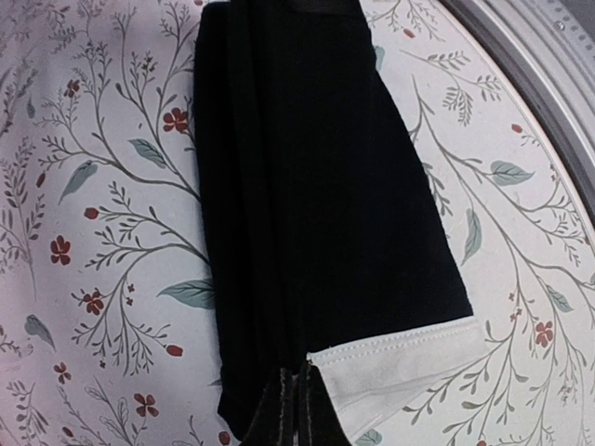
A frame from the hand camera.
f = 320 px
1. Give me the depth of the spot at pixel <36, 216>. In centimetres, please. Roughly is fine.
14cm
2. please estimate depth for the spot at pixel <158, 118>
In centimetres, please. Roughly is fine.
15cm
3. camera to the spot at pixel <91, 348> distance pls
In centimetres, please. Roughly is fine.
13cm
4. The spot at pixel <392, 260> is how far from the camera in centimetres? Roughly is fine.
13cm
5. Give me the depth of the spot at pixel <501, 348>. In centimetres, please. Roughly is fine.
13cm
